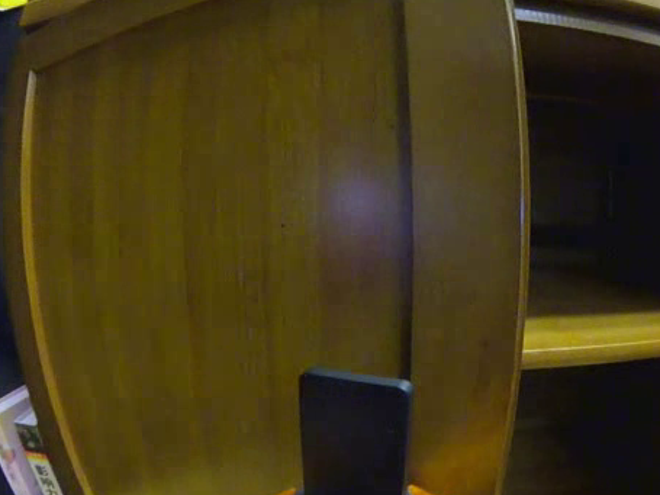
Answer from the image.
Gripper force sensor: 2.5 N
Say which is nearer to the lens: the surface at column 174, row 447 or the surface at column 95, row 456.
Looks like the surface at column 174, row 447.
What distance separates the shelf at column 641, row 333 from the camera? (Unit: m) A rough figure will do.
The depth is 0.25 metres.
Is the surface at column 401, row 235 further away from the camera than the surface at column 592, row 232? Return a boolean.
false
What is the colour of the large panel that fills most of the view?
The large panel is brown.
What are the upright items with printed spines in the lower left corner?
They appear to be books.
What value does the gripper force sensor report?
The gripper force sensor reports 2.5 N.
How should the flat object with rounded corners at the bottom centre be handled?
It should be held firmly by its side edges and kept from knocking against the panel behind it.
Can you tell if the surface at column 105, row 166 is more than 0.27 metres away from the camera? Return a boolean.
false
